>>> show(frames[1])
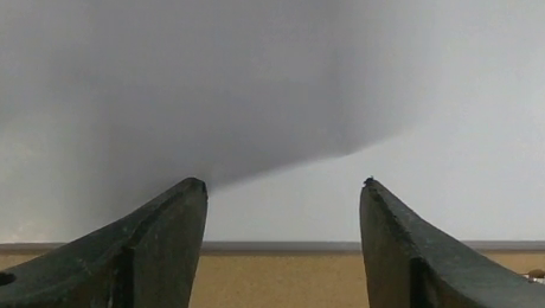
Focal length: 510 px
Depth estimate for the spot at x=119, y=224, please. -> 10.6 cm
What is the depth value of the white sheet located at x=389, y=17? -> 15.0 cm
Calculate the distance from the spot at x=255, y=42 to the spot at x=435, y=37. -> 5.9 cm
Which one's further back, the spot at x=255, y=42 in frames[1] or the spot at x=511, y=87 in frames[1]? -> The spot at x=511, y=87 in frames[1]
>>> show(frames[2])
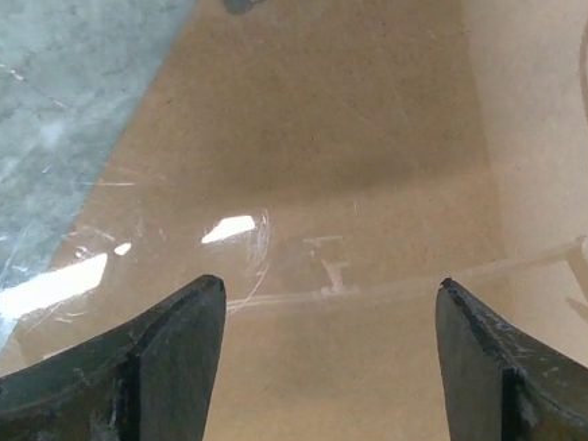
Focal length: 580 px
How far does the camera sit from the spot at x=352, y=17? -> 16.5 cm
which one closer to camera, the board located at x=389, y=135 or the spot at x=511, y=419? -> The spot at x=511, y=419
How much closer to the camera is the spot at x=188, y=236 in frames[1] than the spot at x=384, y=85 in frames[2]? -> 4.3 cm
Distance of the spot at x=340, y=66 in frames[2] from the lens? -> 17.1 cm
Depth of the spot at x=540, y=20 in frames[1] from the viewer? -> 16.8 cm
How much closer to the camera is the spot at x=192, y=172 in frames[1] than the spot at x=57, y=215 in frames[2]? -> 3.0 cm
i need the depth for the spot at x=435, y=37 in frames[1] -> 15.8 cm
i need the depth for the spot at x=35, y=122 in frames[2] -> 17.0 cm
